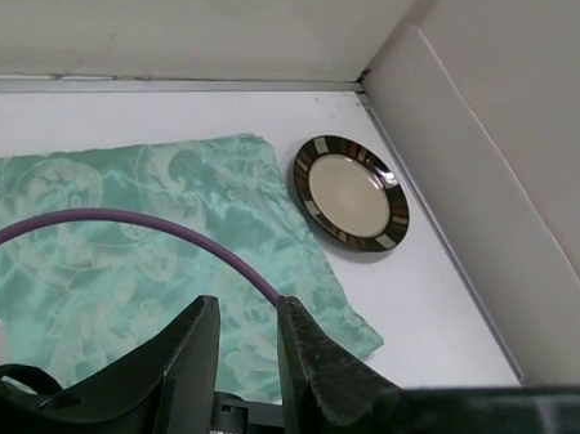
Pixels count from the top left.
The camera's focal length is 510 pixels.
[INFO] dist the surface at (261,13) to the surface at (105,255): 44.3 centimeters
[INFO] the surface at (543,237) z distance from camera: 84.3 centimeters
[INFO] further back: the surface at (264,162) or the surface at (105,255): The surface at (264,162)
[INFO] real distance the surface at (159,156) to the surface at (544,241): 62.8 centimeters
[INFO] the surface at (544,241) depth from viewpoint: 84.2 centimeters
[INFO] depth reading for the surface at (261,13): 78.6 centimeters
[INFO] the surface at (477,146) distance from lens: 91.3 centimeters
